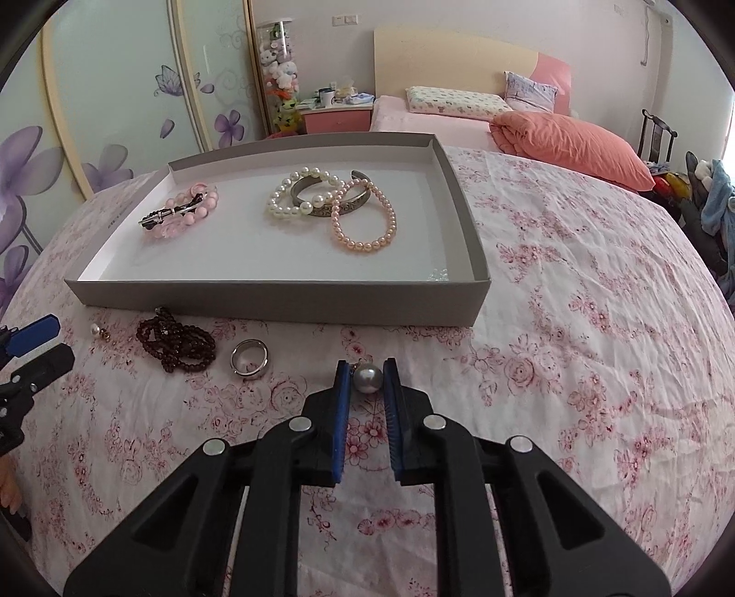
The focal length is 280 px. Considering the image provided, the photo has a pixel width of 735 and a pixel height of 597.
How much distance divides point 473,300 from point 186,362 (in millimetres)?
154

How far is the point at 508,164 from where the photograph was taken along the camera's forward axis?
280 millimetres

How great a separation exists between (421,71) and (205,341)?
2120 mm

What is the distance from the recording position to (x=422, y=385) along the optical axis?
0.409ft

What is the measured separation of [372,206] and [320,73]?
2.10 metres

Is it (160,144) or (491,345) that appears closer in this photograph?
(491,345)

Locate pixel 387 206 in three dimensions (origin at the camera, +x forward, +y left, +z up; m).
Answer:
(0.204, -0.015, 0.069)

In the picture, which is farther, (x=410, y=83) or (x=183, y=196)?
(x=410, y=83)

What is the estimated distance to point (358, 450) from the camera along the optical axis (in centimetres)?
10.7

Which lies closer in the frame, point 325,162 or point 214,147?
point 325,162

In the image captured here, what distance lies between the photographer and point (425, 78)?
149.9cm

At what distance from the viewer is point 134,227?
0.23 m

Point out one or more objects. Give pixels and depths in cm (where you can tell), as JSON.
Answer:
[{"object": "grey tray", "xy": [276, 299], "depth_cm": 13.0}, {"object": "white pearl earring", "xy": [97, 331]}, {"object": "grey pearl earring", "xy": [368, 378], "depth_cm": 11.9}, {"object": "silver bangle", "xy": [182, 209]}, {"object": "round table", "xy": [574, 322], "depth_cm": 13.9}, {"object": "metal cuff", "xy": [331, 202], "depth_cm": 19.9}]

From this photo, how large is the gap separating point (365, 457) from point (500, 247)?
0.524 ft

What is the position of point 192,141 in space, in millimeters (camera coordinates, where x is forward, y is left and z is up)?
(1129, 932, 838)

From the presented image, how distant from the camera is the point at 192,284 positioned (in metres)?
0.12

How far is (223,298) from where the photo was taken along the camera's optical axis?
0.436 ft

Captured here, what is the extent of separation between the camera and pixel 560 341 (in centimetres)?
13.2
